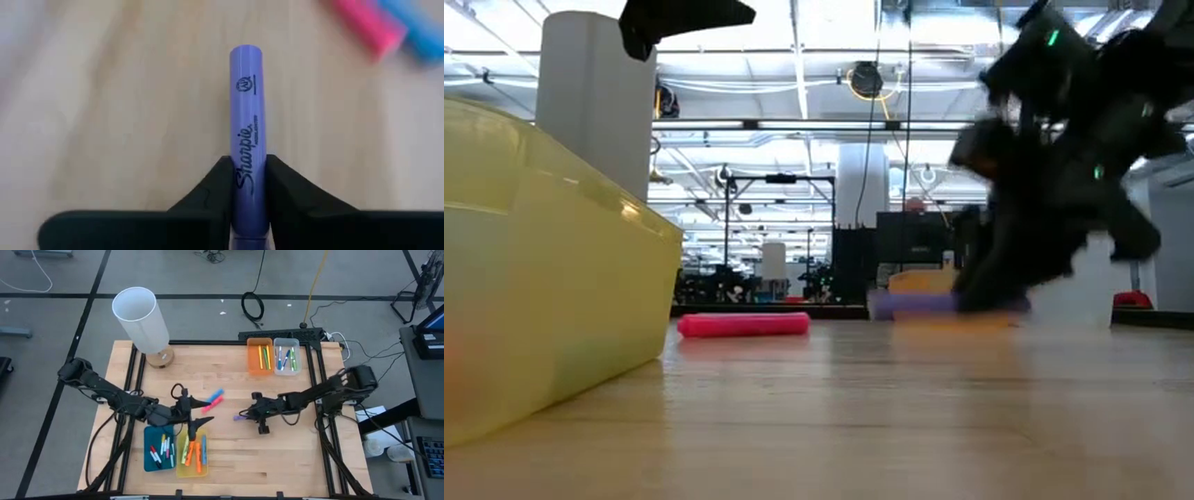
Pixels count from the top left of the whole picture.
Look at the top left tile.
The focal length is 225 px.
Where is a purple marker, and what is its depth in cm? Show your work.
Location: (247, 119)
Endpoints: (231, 147), (265, 146)
Size in the image = sqrt((265 - 231)^2 + (147 - 146)^2) = 34 px
Real size ≈ 1.5 cm
Distance from the camera = focal length * real size / size in the image = 225 * 1.5 / 34 = 9.9 cm
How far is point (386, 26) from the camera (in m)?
0.17
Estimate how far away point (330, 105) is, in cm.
14.7
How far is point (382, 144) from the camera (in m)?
0.14
